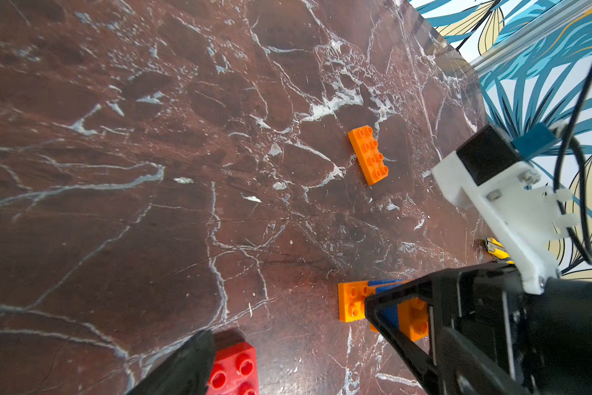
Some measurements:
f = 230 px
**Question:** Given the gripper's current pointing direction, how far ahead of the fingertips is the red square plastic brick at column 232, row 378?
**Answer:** about 0.8 in

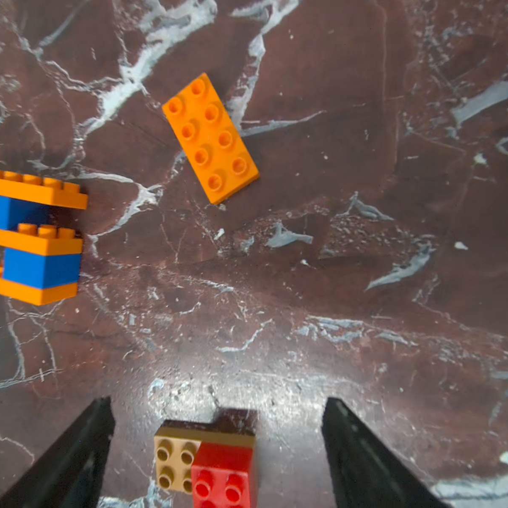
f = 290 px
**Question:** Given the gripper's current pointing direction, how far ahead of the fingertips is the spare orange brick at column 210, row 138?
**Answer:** about 4.4 in

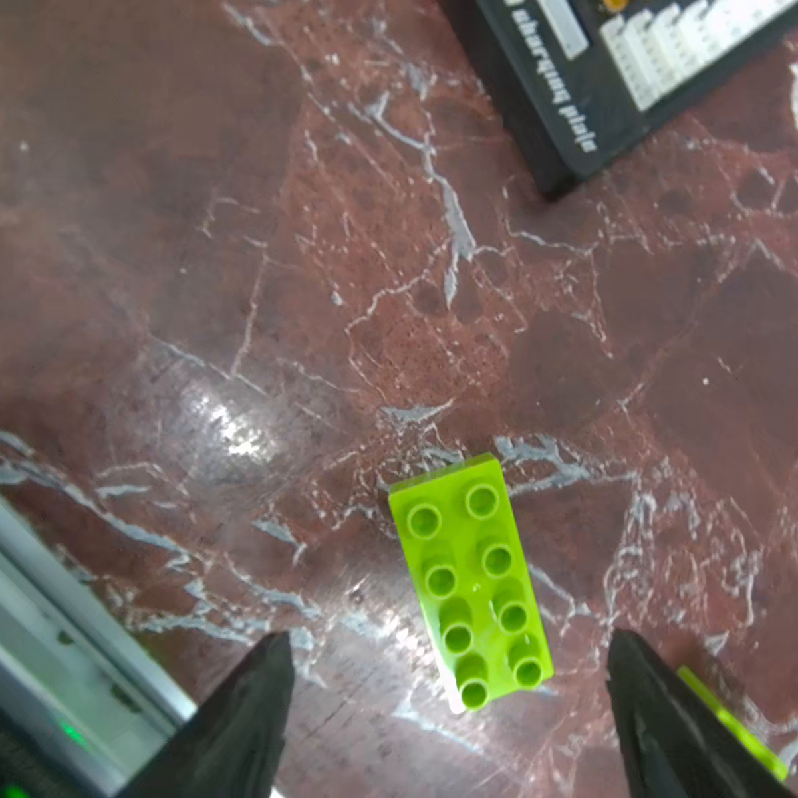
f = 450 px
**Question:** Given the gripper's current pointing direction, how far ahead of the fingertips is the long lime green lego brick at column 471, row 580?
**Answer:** about 1.0 in

